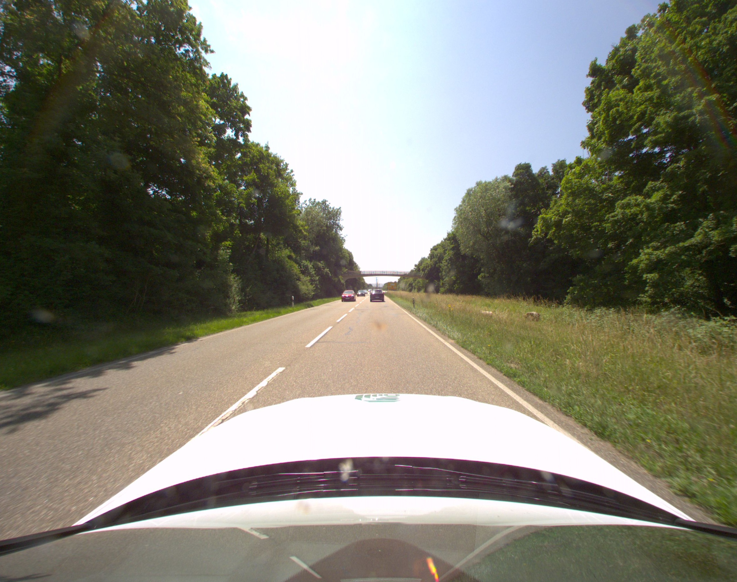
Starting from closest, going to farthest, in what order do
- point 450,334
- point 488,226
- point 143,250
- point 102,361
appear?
1. point 102,361
2. point 450,334
3. point 143,250
4. point 488,226

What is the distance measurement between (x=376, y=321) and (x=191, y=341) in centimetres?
729

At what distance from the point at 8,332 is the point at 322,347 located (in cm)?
919

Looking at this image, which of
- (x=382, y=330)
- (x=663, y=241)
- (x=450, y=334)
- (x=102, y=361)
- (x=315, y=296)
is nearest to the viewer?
(x=102, y=361)

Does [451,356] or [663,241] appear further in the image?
[663,241]

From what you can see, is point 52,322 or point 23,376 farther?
point 52,322

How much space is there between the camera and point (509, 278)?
32795 mm

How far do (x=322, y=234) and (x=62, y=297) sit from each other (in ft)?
146

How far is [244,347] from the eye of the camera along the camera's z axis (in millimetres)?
7394

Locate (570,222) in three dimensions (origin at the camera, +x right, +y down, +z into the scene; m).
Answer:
(11.50, -3.85, 16.10)

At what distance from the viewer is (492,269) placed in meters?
31.9

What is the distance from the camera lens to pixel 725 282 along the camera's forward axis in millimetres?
16269

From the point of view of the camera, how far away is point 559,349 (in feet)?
20.9

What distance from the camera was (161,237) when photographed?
39.8 ft

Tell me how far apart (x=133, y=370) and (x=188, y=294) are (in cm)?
1221

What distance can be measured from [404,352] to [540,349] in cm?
315

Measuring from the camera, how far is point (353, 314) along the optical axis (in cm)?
1671

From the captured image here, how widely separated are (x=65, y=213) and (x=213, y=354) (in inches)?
320

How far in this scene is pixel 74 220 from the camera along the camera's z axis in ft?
33.2

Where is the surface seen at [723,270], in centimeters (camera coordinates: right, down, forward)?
(1761, -96, 1389)

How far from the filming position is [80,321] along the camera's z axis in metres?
9.91

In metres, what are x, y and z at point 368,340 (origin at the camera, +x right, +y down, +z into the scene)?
(-0.15, 1.50, 8.17)

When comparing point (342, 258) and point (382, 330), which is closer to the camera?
point (382, 330)
